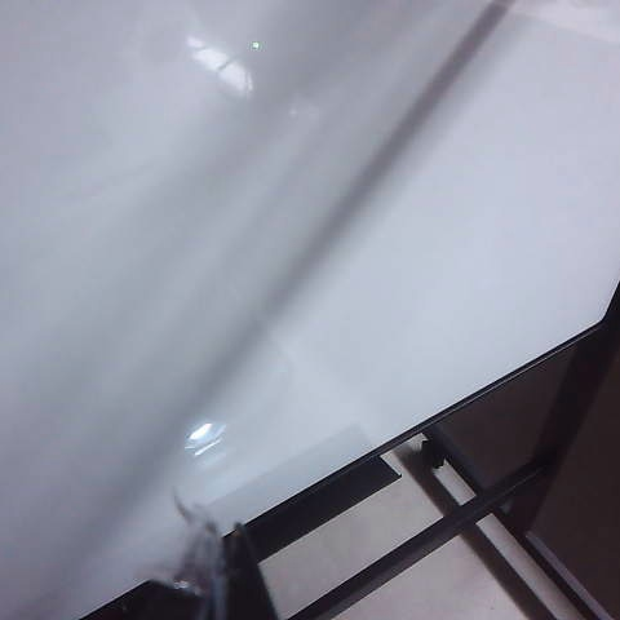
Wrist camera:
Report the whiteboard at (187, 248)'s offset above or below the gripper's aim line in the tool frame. Down by 1.9 inches.
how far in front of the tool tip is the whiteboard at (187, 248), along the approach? 9.2 inches.
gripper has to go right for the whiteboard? No.
